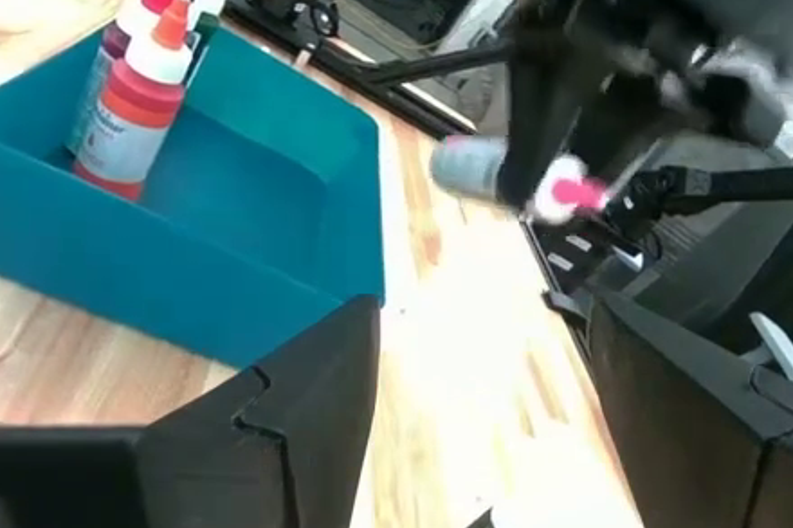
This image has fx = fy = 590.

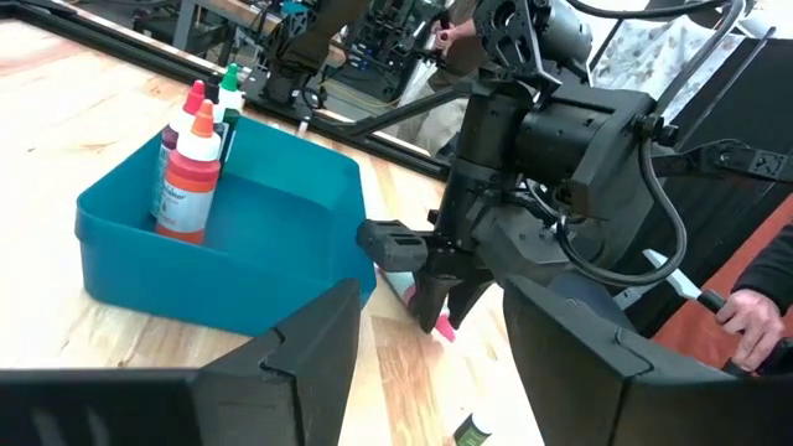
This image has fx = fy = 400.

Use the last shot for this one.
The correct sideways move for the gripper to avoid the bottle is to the right.
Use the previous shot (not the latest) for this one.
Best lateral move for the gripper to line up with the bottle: left.
